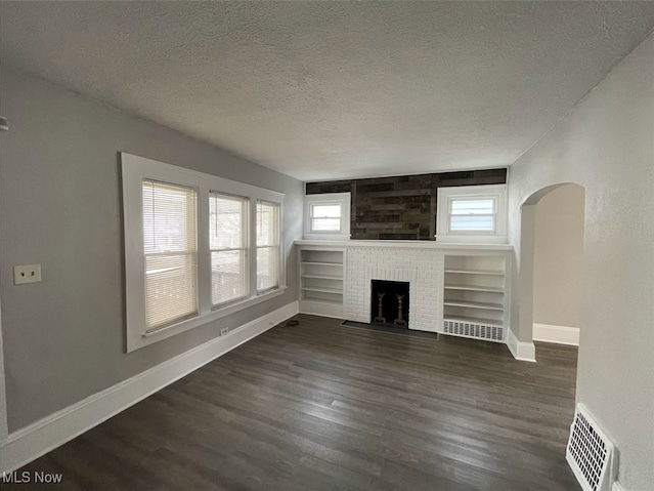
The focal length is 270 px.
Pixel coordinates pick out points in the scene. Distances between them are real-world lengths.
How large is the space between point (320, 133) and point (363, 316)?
126 inches

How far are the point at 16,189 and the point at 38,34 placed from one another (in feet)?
3.05

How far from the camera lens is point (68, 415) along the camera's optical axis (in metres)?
1.97

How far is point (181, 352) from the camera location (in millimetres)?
2867

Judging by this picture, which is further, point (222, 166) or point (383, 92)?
point (222, 166)

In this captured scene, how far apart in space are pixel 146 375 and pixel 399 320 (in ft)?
11.8

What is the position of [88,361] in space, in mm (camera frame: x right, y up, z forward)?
(-1860, -902, 2093)

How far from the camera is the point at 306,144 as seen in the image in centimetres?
301

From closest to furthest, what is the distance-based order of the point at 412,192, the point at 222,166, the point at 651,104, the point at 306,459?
the point at 651,104, the point at 306,459, the point at 222,166, the point at 412,192

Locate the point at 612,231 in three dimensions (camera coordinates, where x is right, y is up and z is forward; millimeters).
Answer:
(1642, 83, 1546)

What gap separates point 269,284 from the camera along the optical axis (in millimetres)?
4405

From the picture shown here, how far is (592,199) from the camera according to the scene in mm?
1766

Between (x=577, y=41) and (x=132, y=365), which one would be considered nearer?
(x=577, y=41)

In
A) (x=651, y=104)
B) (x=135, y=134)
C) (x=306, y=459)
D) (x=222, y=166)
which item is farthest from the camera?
(x=222, y=166)

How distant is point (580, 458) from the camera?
169 cm

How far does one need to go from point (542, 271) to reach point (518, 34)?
3.69 metres

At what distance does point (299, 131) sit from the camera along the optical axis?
2646 mm

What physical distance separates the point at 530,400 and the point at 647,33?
2.77 m

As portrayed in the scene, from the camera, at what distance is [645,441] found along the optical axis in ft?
4.15

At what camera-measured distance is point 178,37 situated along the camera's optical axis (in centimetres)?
136

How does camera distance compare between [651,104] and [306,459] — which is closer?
[651,104]

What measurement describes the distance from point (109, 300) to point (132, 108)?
159 cm

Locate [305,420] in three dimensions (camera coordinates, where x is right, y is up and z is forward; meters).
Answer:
(-0.17, -1.43, 2.20)
